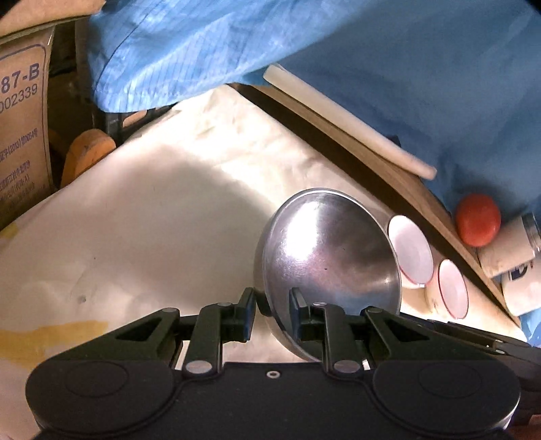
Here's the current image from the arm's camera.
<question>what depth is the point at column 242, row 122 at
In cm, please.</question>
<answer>Approx. 26.3 cm.</answer>
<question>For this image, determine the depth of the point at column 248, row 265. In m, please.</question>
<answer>Approx. 0.198 m.</answer>
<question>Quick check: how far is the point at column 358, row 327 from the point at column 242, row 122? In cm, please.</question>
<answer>Approx. 24.5 cm.</answer>
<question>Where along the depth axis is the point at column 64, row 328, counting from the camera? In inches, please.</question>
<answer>Approx. 4.3 in.</answer>
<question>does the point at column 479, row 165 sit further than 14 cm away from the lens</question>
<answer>Yes.</answer>
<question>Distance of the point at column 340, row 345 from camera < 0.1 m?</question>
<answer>Yes.</answer>
